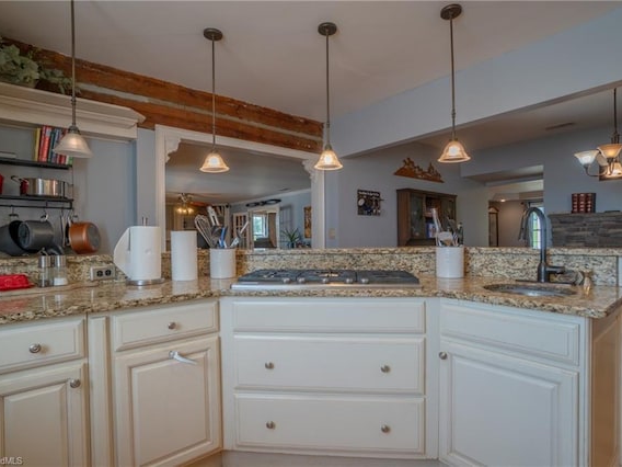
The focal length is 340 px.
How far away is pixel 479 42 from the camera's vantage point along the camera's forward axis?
7.70ft

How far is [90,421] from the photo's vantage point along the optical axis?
1.32 m

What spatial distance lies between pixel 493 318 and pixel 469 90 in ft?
6.95

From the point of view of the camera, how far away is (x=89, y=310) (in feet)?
4.29

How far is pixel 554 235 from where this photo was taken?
15.1ft

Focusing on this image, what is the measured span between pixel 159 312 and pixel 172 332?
105mm

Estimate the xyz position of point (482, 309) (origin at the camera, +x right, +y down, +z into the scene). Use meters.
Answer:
(0.69, 0.31, 1.35)

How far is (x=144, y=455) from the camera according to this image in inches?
56.1

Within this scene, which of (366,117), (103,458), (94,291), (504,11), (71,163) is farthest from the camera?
(366,117)

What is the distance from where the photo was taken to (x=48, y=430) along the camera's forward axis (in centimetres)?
124

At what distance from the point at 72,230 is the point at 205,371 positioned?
1431 millimetres

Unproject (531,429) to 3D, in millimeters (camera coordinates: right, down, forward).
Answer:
(814, 720, 1226)

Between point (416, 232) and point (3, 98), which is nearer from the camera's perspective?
point (3, 98)

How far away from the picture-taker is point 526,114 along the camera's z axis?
147 inches

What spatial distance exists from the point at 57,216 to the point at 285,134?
2204 mm

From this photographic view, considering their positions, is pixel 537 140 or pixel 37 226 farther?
pixel 537 140

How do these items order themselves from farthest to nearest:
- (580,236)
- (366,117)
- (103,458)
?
(580,236) > (366,117) > (103,458)

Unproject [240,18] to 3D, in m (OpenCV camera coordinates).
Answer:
(-0.43, -1.32, 2.13)

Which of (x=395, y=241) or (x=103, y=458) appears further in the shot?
(x=395, y=241)

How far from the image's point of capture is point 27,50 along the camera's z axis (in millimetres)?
2477

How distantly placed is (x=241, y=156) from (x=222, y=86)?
1954 millimetres

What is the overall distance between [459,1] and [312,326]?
2.00 meters

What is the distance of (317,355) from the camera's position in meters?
1.57
